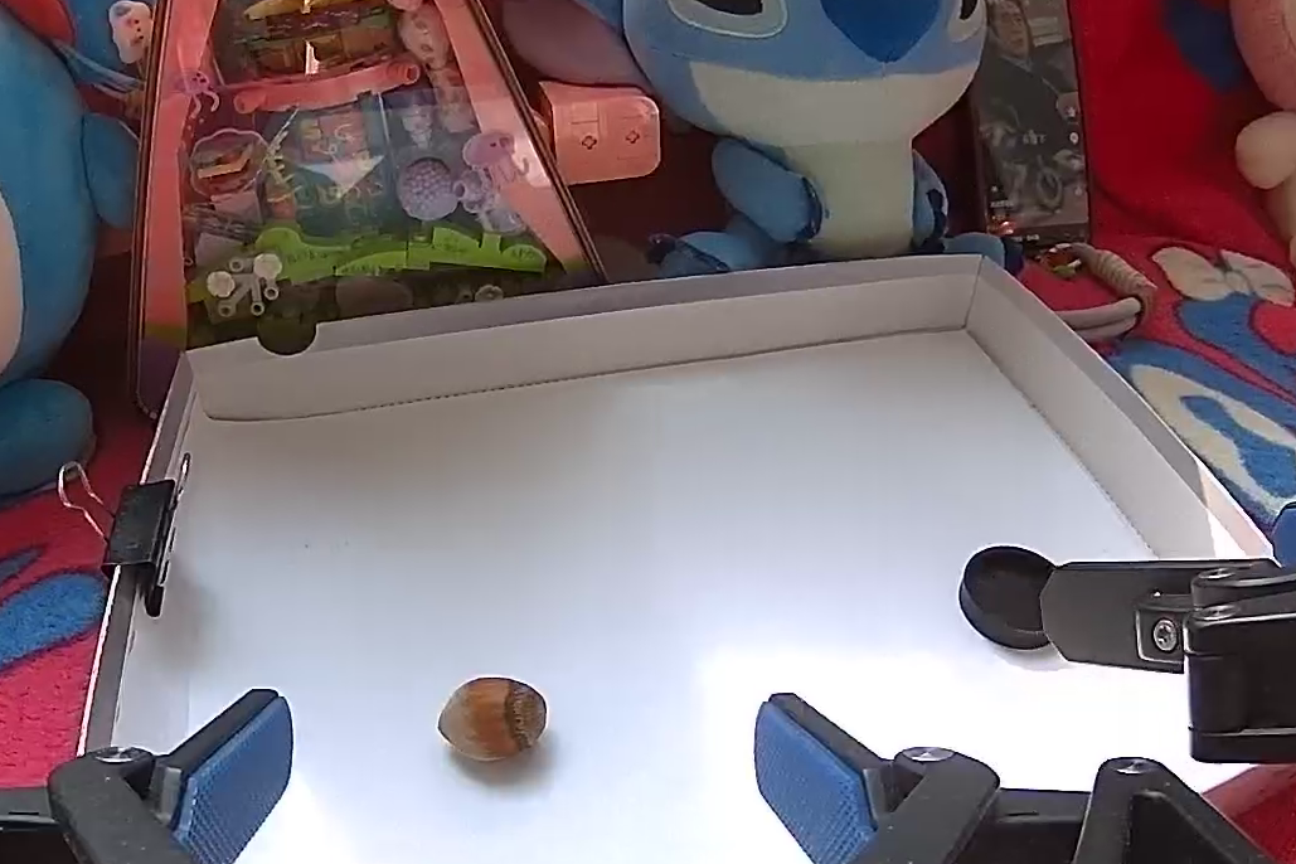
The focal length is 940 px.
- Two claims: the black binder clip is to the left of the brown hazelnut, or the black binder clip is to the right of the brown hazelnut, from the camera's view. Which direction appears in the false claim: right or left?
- right
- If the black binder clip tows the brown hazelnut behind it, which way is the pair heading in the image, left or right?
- left
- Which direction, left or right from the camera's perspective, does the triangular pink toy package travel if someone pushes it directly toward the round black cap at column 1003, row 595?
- right
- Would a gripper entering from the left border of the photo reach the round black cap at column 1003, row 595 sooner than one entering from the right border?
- no
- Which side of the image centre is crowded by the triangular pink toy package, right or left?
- left
